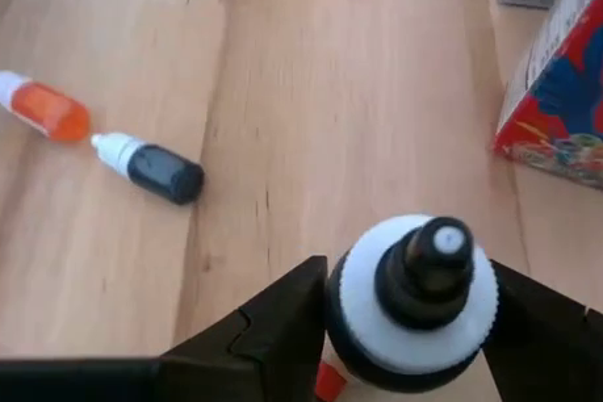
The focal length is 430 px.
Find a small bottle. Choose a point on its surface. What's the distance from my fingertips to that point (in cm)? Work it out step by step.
Where the fingertips would meet: at (401, 279), depth ≈ 11.0 cm
Small bottle: at (50, 111), depth ≈ 17.4 cm
Ahead = object depth - fingertip depth = 17.4 - 11.0 = 6.4 cm
Right of the fingertips ≈ -13.9 cm
Down from the fingertips ≈ -5.8 cm
Distance = √(ahead² + right² + down²) = √(6.4² + (-13.9)² + (-5.8)²) = 16.4 cm
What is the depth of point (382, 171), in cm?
18.3
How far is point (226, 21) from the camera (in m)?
0.213
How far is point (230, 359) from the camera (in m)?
0.059
